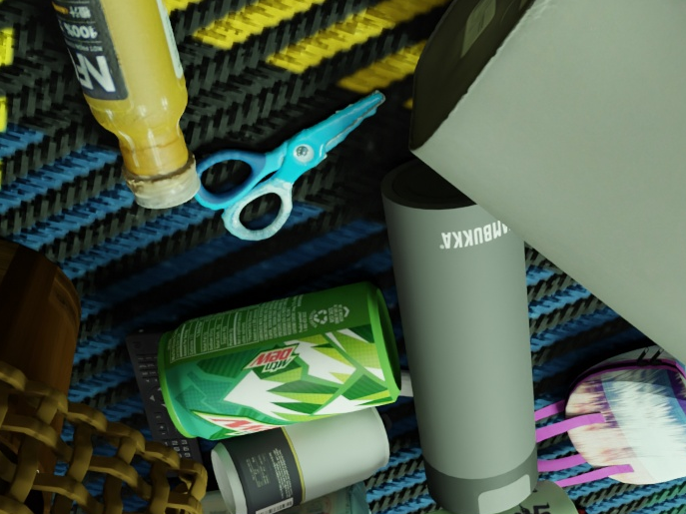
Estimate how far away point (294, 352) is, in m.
0.568
